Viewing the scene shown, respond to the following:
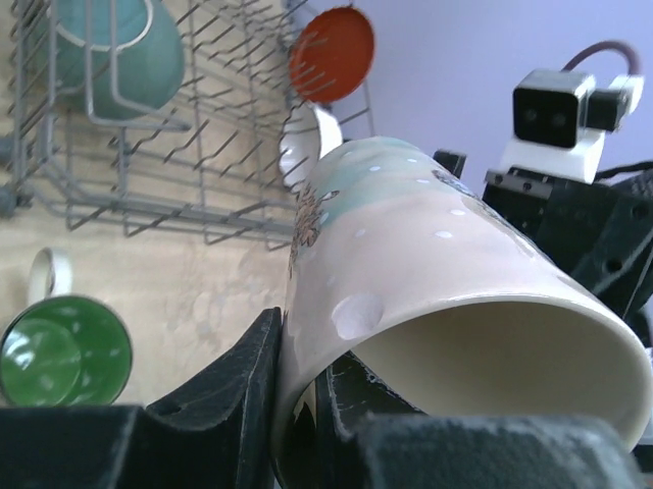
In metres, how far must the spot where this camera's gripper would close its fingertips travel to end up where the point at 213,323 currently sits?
0.47

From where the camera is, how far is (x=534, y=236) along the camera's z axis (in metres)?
0.29

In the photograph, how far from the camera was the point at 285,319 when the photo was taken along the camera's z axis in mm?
126

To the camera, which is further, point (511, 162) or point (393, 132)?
point (393, 132)

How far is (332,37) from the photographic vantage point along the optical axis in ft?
2.54

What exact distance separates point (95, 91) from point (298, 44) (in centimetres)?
47.4

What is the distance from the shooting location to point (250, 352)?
0.10m

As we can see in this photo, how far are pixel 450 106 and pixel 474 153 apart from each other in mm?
99

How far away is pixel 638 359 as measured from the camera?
0.340 feet

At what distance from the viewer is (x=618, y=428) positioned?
0.380 ft

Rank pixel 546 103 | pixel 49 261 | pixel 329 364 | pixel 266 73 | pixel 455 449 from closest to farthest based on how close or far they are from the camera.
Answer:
pixel 455 449
pixel 329 364
pixel 546 103
pixel 49 261
pixel 266 73

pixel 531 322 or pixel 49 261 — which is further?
pixel 49 261

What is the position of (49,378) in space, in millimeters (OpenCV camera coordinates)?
(-241, 117, 377)

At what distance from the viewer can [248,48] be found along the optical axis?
749 millimetres

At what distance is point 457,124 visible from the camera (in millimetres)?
800

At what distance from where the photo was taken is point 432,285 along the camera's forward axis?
0.09m

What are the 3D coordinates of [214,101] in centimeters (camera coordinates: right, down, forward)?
(-16.8, -21.5, 65.8)

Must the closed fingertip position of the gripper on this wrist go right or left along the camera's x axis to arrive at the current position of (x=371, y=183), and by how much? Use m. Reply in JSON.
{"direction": "right", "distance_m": 0.024}

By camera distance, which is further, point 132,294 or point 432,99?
point 432,99

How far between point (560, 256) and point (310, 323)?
22.2 centimetres

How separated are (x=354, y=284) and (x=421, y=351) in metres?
0.09

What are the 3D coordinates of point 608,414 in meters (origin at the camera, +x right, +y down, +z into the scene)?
(0.077, 0.046, 0.120)

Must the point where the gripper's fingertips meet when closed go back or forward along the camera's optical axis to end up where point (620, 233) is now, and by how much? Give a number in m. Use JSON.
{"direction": "forward", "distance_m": 0.087}

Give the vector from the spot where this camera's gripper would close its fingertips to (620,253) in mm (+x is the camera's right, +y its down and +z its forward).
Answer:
(164, -20, 83)

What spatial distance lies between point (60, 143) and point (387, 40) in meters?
0.64

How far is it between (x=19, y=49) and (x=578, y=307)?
57.2cm

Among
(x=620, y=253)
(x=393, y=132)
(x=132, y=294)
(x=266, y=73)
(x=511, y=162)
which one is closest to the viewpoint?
(x=620, y=253)
